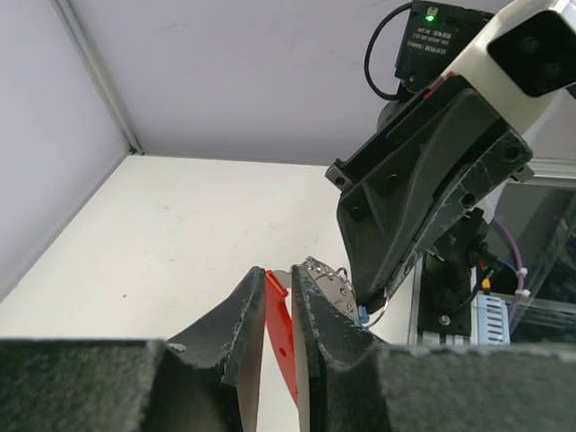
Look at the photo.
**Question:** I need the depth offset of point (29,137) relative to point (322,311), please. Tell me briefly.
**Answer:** 66.3 centimetres behind.

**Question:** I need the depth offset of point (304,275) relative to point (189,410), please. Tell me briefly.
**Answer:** 8.4 centimetres behind.

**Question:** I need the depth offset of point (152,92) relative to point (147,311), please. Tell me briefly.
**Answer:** 26.2 centimetres behind.

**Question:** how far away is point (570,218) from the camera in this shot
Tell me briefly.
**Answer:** The camera is 69.8 centimetres from point (570,218).

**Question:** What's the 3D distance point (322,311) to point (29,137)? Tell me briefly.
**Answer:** About 85.9 centimetres apart.

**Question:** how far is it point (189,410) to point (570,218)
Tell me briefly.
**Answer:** Somewhere around 82.8 centimetres.

